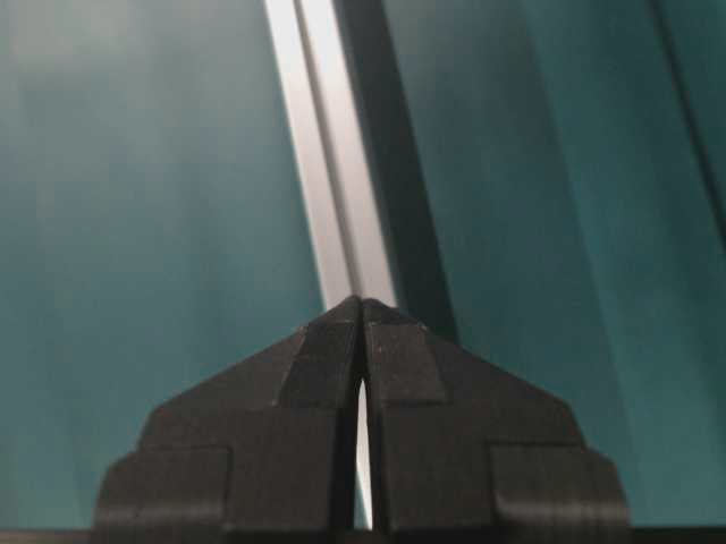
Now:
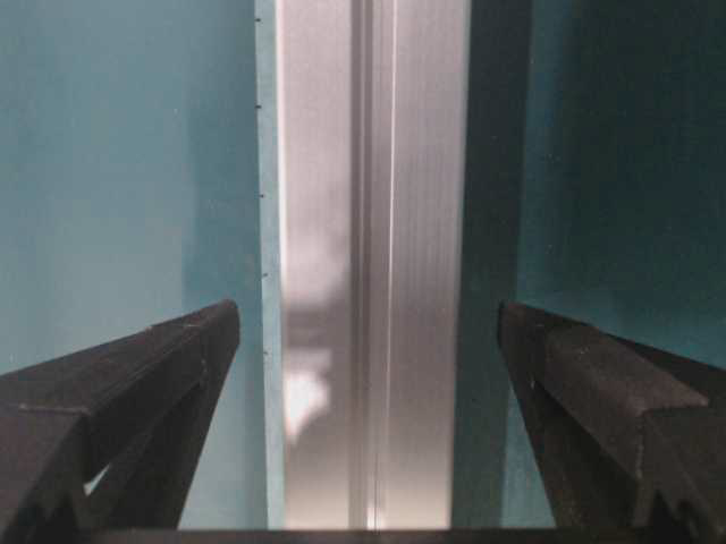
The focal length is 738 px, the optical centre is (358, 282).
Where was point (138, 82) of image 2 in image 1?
[249, 193]
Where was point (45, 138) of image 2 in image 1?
[212, 227]
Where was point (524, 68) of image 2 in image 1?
[414, 148]
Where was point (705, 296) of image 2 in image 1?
[532, 231]
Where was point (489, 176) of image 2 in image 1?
[411, 198]
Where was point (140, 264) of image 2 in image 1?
[259, 275]
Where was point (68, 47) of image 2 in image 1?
[218, 186]
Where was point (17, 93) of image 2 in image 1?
[199, 210]
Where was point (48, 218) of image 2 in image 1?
[216, 262]
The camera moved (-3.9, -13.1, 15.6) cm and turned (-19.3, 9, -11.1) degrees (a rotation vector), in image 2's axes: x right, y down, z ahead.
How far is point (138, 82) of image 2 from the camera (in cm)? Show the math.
Same point in image 1: (249, 193)
Lens distortion: small
Corrected for the turn = (249, 193) rotated by (19.3, -9, 11.1) degrees = (156, -125)
Shift in y = -125 − 82 = -207 px
Pixels from centre = -125 − 282 = -407 px
Depth = (focal length × move down − pixels from centre × move ahead) / shift = (738 × (-13.1) − (-407) × 15.6) / (-207) = (-9667.8 − (-6349.2)) / (-207) = -3318.6 / (-207) = 16.0 cm
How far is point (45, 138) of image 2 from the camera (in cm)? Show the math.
Same point in image 1: (212, 227)
Lens distortion: small
Corrected for the turn = (212, 227) rotated by (19.3, -9, 11.1) degrees = (107, -93)
Shift in y = -93 − 138 = -231 px
Pixels from centre = -93 − 282 = -375 px
Depth = (focal length × move down − pixels from centre × move ahead) / shift = (738 × (-13.1) − (-375) × 15.6) / (-231) = (-9667.8 − (-5850)) / (-231) = -3817.8 / (-231) = 16.5 cm
